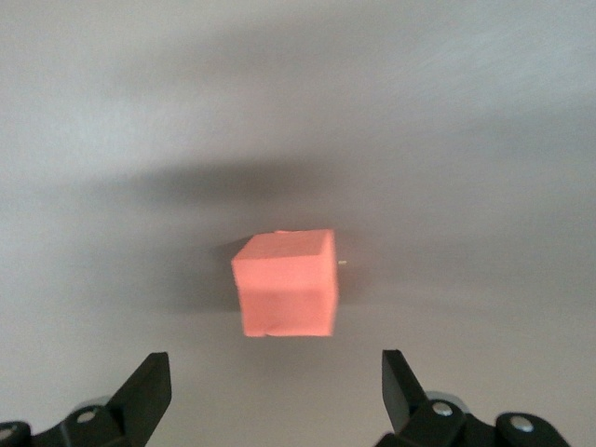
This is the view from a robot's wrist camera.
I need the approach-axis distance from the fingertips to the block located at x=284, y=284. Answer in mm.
65 millimetres
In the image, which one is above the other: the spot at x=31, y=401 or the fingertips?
The fingertips
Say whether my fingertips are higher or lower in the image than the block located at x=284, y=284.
Lower
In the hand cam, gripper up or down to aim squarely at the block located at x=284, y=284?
Up
